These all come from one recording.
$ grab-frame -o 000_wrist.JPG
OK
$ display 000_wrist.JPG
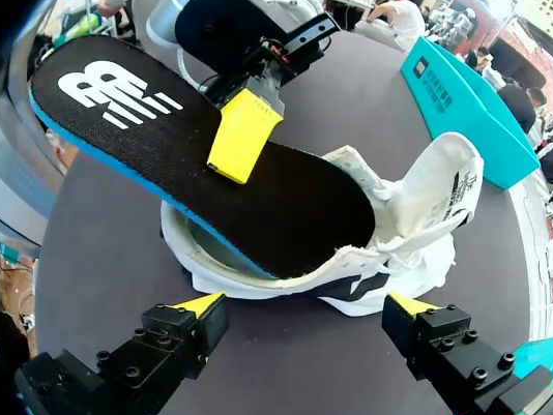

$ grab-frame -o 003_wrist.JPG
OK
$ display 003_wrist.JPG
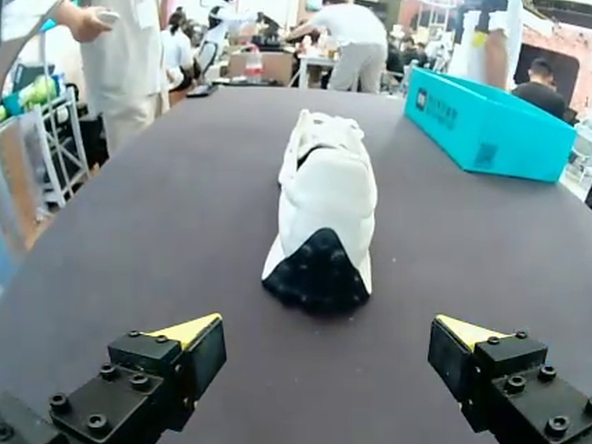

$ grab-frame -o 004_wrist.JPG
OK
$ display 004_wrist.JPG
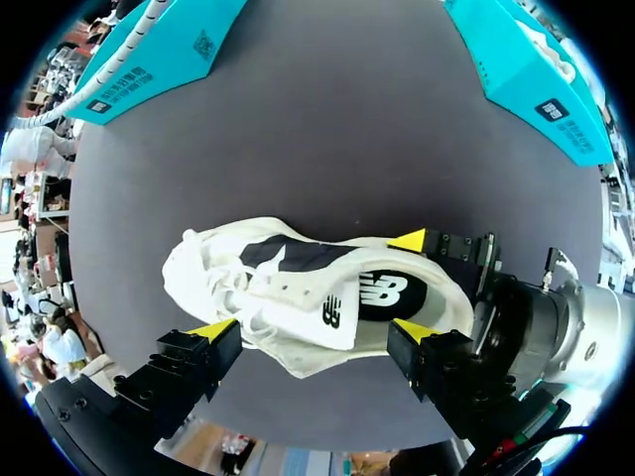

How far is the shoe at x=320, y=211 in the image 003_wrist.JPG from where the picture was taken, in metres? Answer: 0.183
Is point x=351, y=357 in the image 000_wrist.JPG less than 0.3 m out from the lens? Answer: Yes.
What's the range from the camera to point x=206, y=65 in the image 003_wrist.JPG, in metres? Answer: 2.865
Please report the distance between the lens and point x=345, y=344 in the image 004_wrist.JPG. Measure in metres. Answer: 0.120
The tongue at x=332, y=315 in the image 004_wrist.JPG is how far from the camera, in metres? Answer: 0.120
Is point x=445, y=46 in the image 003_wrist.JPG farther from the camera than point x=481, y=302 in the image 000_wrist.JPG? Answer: Yes.
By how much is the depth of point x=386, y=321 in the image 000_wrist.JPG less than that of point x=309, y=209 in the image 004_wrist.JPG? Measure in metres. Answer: 0.119
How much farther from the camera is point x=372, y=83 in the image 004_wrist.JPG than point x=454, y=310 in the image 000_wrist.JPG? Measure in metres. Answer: 0.132
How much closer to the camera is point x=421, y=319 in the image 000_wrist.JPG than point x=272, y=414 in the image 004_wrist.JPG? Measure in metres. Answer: 0.192
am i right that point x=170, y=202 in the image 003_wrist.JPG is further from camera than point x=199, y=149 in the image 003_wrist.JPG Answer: No.
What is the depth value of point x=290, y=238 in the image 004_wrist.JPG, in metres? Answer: 0.180
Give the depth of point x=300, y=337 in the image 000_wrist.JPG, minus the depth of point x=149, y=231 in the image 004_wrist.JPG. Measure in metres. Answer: -0.056
